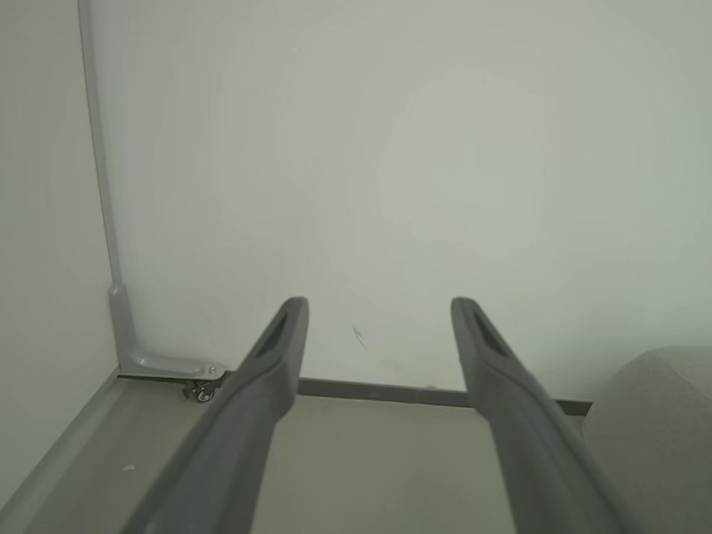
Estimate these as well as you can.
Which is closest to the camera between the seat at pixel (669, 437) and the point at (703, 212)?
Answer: The seat at pixel (669, 437), by the look of it.
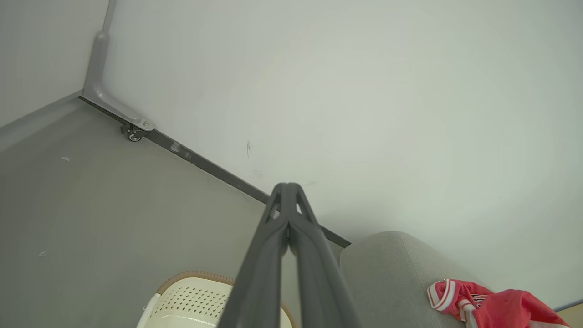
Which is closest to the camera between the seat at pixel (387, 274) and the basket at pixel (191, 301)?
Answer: The basket, by the look of it.
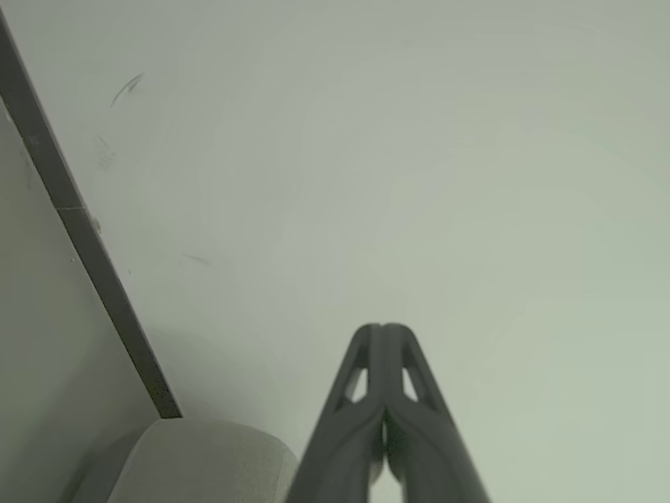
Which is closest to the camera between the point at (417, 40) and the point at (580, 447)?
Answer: The point at (417, 40), by the look of it.
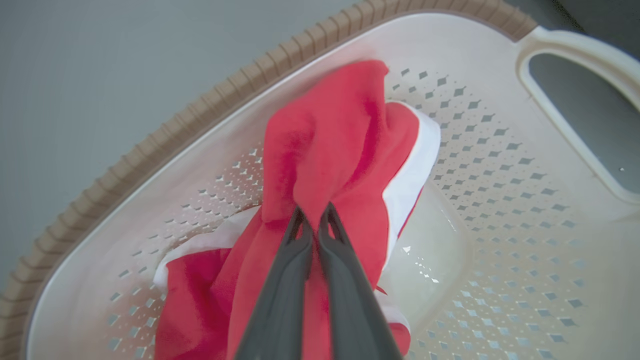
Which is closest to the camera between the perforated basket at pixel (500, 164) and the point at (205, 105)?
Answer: The point at (205, 105), by the look of it.
